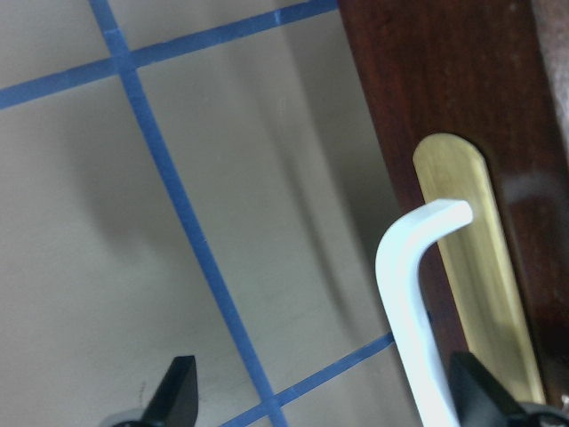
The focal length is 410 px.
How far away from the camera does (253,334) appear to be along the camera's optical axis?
0.281 meters

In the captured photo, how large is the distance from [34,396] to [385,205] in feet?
0.851

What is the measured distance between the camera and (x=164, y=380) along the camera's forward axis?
5.01 inches

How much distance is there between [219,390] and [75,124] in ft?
0.628

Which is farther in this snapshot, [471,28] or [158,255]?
[158,255]

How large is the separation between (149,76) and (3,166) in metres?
0.096

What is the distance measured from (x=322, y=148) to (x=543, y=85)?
0.602 feet

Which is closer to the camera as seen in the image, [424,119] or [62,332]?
[424,119]

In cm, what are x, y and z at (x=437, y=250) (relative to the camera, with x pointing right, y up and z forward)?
(6.2, -1.6, 17.1)

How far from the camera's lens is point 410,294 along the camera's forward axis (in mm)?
138

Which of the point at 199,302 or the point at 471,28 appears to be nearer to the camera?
the point at 471,28

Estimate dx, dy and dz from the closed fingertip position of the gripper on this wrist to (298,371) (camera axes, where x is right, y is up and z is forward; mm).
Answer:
(-5, -55, 133)

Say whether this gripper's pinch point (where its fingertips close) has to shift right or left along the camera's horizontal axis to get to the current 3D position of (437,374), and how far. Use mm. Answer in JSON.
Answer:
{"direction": "right", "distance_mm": 40}

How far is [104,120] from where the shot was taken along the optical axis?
241mm

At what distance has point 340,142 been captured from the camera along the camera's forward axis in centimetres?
28.8

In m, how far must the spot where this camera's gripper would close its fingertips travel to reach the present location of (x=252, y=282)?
0.123

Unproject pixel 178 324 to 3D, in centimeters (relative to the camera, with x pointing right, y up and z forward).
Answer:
(-7.1, -7.2, 26.4)

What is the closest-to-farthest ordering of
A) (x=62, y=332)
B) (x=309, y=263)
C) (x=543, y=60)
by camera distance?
(x=543, y=60), (x=62, y=332), (x=309, y=263)

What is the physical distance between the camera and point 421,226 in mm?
137

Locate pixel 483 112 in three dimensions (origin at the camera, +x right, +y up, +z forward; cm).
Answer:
(5.9, 3.0, 12.4)

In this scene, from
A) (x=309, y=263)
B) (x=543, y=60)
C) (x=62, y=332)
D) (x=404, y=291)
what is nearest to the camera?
(x=543, y=60)

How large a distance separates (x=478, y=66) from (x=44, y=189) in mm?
229

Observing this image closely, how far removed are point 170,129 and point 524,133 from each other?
19.7cm

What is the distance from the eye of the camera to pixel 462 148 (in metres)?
0.132

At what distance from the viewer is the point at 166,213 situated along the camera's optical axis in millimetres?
256

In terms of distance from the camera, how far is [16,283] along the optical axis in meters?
0.237

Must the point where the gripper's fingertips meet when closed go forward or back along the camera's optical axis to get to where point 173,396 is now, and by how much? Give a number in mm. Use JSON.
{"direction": "back", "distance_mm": 41}
